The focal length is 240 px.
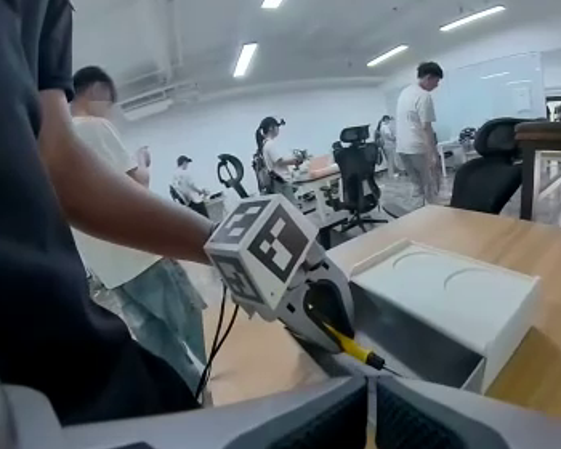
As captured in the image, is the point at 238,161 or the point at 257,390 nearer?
the point at 257,390

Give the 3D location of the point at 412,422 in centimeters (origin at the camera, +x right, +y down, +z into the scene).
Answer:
(3.8, 6.5, 5.5)

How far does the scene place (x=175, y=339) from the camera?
1.190m

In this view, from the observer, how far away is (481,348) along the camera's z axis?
0.486 ft

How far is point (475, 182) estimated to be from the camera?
0.678 meters

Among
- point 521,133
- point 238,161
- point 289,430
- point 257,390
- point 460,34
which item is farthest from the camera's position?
point 460,34

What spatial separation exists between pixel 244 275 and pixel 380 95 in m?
6.698

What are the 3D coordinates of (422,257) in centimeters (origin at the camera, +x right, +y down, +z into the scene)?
(21.9, 5.0, 33.2)

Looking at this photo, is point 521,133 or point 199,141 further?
point 199,141

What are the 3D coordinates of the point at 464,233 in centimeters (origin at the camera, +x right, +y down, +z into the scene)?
(45.0, 1.3, 48.5)

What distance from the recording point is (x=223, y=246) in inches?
8.54

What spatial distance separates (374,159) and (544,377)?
2402mm

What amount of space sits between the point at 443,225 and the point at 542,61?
4884mm

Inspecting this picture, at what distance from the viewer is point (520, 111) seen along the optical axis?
2.620 meters

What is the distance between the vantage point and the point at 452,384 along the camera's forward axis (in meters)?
0.180

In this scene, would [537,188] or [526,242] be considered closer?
[526,242]

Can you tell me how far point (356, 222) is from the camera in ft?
8.175

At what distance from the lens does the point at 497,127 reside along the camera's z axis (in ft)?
1.882

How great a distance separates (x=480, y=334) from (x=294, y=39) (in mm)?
5189

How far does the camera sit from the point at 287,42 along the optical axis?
4.093 metres

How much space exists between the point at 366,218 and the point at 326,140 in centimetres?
331.5

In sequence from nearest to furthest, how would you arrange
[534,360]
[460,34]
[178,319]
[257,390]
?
[534,360], [257,390], [178,319], [460,34]

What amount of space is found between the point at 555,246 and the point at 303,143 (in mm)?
5230
